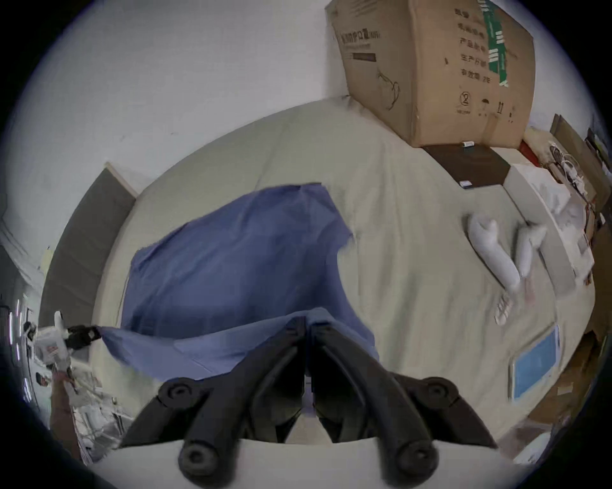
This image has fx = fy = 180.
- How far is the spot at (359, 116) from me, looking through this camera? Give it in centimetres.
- 49.0 centimetres
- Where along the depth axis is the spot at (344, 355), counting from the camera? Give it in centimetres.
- 6.5 centimetres
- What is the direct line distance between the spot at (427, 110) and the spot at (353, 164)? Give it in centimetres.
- 22.9 centimetres
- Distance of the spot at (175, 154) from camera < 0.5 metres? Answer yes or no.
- No
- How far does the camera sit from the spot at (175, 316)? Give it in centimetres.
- 26.7 centimetres
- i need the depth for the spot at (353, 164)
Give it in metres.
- 0.354 metres
